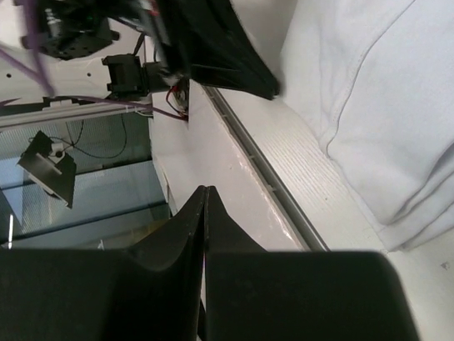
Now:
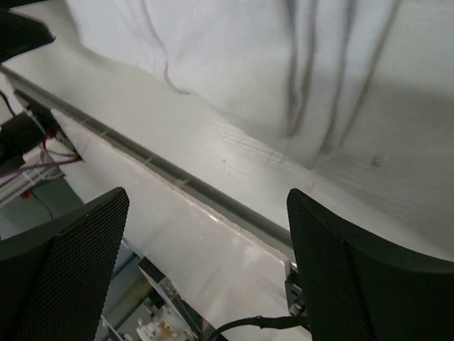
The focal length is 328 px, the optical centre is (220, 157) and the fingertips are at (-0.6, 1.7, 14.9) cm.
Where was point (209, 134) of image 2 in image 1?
[327, 176]
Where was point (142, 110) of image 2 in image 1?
[280, 128]
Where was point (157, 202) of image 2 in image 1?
[236, 188]
